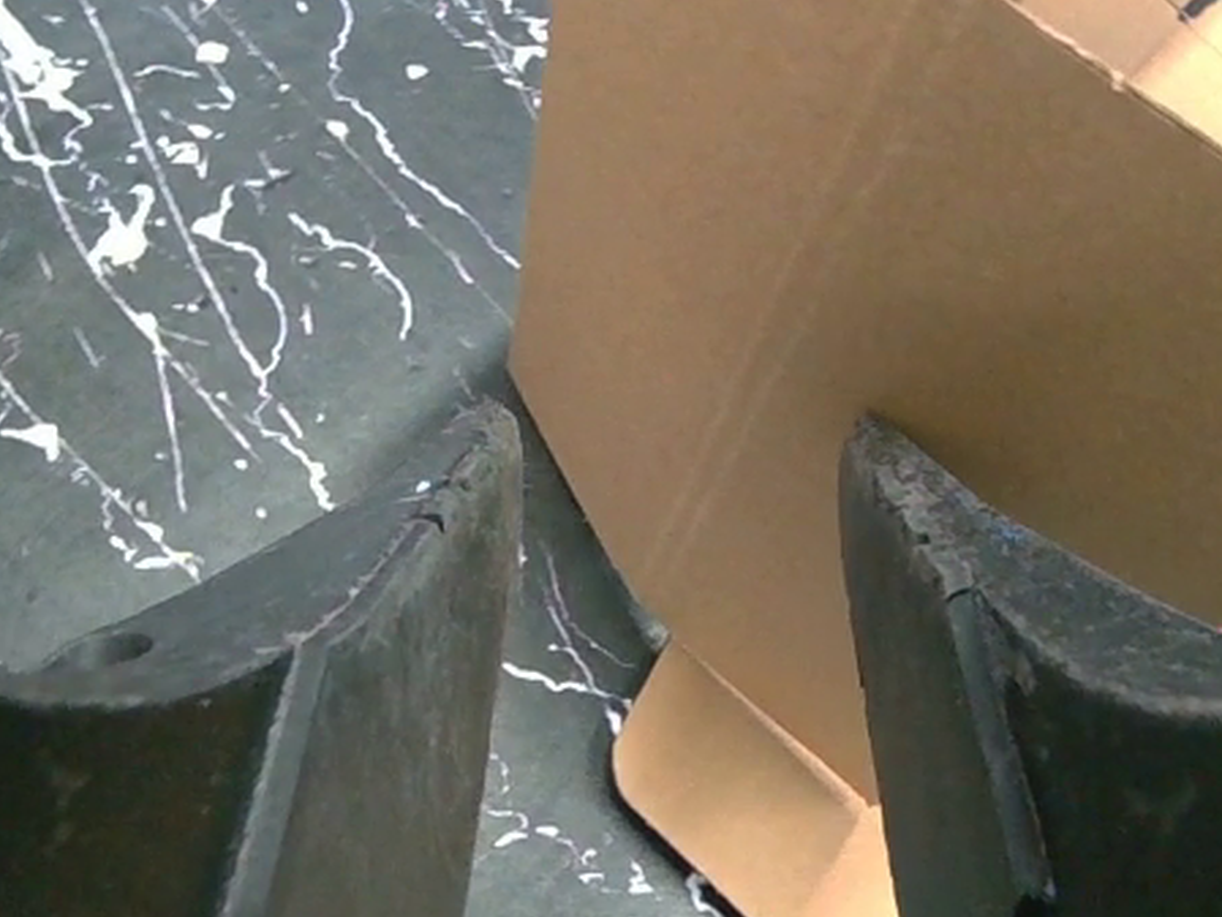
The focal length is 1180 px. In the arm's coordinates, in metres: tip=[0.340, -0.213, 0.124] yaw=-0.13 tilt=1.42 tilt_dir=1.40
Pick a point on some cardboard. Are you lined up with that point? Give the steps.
Cardboard: at (1000, 205)
Spot straight below the gripper: (534, 646)
Offset right in the picture ≈ 0.021 m
Offset up in the picture ≈ 0.009 m
Picture right, in the arm's axes = (cos(yaw), sin(yaw)) = (cos(-0.13), sin(-0.13)) = (0.992, -0.130)
Picture up, in the arm's axes = (-sin(yaw), cos(yaw)) = (0.130, 0.992)
Move = offset right · picture right + offset up · picture up = 0.021 · (0.992, -0.130) + 0.009 · (0.130, 0.992) = (0.022, 0.006) m
New position = tip + move = (0.340, -0.213) + (0.022, 0.006) = (0.362, -0.207) m
Distance to move = √(0.022² + 0.006²) = 0.023 m
Lined up (within 0.02 m)? 0.023 ≥ 0.02, so no
